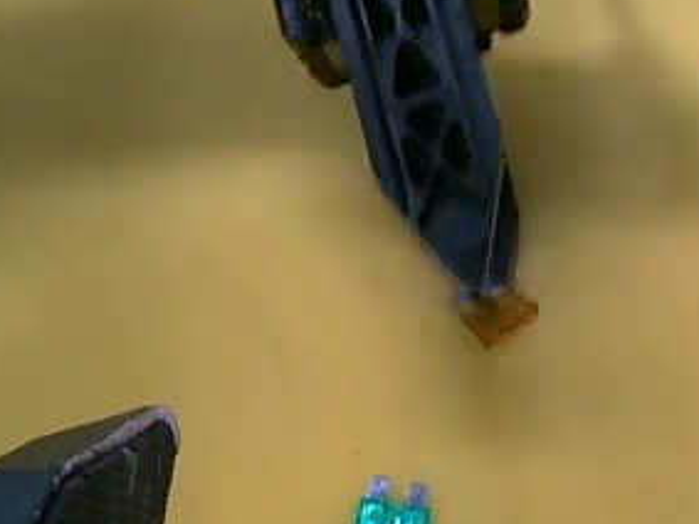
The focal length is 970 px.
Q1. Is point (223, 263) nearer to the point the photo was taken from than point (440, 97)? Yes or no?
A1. No

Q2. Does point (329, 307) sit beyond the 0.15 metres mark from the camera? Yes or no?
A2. Yes

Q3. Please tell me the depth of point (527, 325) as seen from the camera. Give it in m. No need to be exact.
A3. The range from the camera to point (527, 325) is 0.26 metres.

